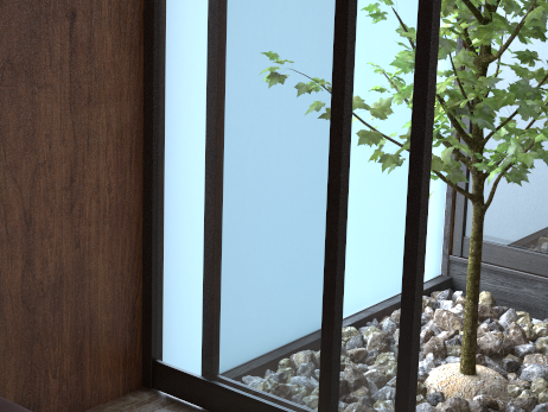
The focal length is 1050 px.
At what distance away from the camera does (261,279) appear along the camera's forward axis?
3144mm

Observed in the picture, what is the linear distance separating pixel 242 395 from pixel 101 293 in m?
0.54

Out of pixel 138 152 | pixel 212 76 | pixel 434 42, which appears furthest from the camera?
pixel 138 152

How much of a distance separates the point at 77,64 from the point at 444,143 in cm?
148

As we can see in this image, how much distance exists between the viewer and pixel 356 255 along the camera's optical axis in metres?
2.97

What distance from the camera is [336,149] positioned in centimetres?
287

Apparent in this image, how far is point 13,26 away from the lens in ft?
9.39

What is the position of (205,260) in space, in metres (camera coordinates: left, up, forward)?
(0.21, -0.17, 3.28)

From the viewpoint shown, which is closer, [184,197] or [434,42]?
[434,42]

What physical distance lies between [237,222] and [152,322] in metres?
0.53

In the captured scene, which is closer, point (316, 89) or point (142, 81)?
point (316, 89)

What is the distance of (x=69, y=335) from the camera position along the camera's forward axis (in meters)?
3.24

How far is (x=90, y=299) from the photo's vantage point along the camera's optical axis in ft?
10.8

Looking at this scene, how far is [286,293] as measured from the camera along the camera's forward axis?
10.2ft

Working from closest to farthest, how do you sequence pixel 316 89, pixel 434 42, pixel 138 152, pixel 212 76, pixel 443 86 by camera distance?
pixel 434 42
pixel 316 89
pixel 212 76
pixel 138 152
pixel 443 86

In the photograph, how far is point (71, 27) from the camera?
3.02 metres

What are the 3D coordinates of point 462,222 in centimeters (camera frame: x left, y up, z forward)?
(-90, -8, 505)

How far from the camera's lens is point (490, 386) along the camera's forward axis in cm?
391

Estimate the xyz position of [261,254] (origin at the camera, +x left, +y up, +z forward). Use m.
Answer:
(0.04, -0.14, 3.13)

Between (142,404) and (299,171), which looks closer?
(299,171)

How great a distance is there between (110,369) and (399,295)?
1.05 meters

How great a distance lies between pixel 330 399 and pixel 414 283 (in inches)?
17.8

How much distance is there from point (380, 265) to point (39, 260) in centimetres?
100
